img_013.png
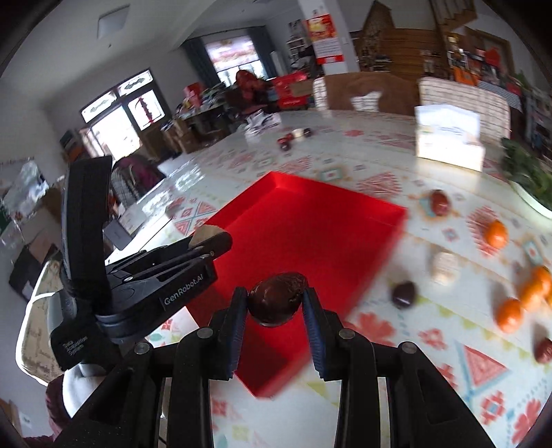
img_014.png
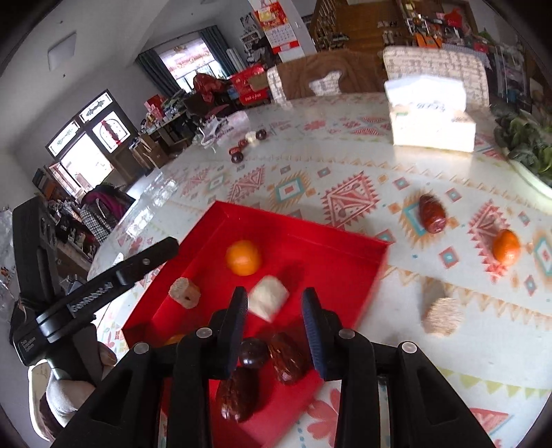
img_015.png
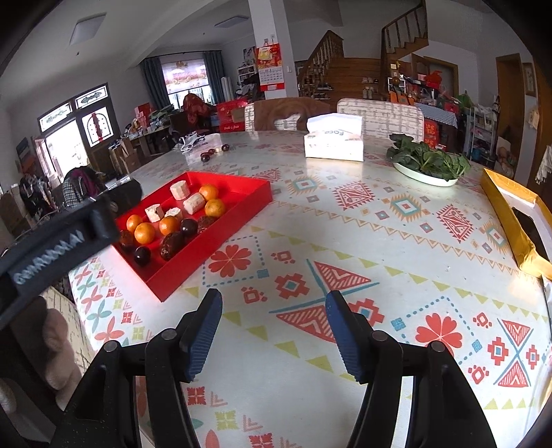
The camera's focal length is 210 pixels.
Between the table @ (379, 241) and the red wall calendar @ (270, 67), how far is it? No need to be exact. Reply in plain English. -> The direct distance between the red wall calendar @ (270, 67) and the table @ (379, 241) works out to 111 inches.
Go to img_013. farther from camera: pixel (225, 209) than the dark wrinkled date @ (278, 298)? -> Yes.
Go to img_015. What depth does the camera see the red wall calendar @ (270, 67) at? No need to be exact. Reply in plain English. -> The distance from the camera to the red wall calendar @ (270, 67) is 81 inches.
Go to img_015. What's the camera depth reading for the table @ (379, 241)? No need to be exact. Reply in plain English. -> The z-distance from the camera to the table @ (379, 241) is 10 inches.
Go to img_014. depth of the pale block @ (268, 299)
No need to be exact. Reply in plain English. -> The camera sees the pale block @ (268, 299) at a depth of 7 inches.
